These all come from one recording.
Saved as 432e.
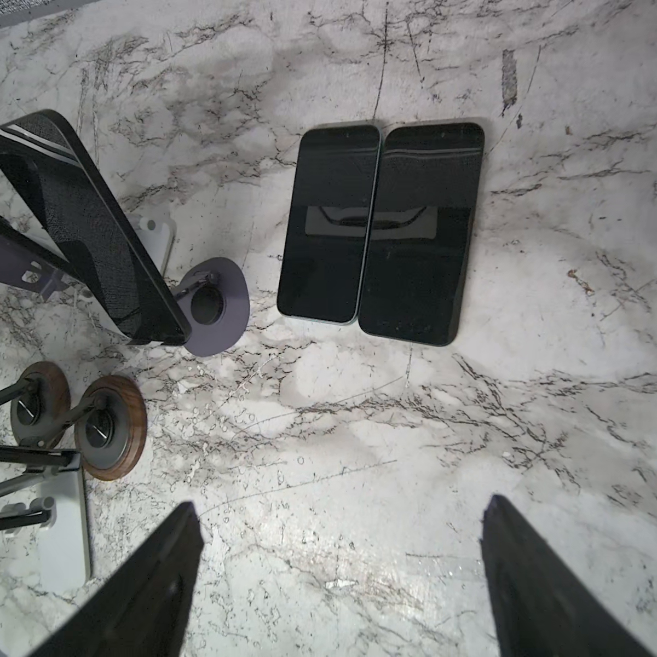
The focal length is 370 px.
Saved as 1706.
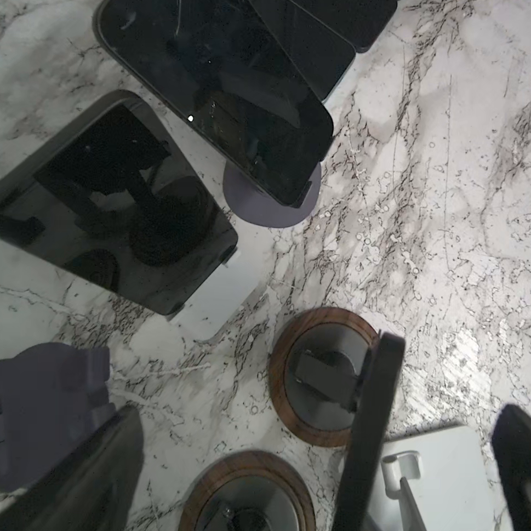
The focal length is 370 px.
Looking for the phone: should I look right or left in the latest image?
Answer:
Left.
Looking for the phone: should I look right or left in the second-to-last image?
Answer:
Right.
